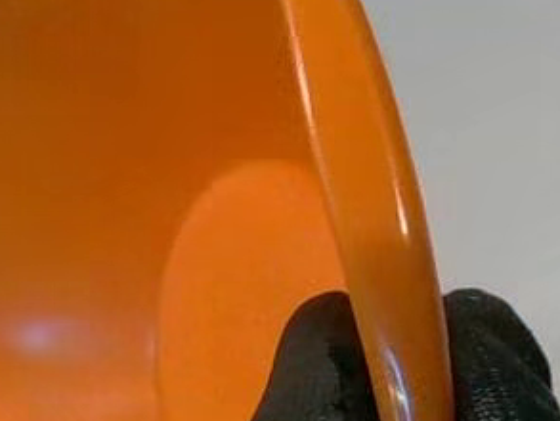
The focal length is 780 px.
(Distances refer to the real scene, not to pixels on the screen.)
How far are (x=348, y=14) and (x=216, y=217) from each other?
101mm

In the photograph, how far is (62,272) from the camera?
0.198 metres

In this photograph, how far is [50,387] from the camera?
199 mm

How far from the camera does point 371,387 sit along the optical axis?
6.9 centimetres

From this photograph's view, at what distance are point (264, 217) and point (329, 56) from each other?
84mm

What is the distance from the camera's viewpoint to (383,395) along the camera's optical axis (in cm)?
6.6

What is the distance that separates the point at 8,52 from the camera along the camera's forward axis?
180 mm

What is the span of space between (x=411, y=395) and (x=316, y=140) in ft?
0.078

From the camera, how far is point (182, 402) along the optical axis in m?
0.181

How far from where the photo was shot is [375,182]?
0.221 feet

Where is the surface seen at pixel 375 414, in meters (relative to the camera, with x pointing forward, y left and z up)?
(0.067, -0.008, -0.018)

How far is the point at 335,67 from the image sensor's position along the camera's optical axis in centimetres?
7.0

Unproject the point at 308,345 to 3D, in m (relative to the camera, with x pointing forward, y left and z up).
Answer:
(0.076, -0.003, -0.013)

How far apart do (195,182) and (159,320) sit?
38 mm

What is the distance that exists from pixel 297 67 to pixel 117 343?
13.7 cm

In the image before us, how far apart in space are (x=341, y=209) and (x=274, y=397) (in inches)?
0.73

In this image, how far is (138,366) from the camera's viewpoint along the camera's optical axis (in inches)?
7.57

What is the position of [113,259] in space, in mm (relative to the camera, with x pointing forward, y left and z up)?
(192, 40, -12)
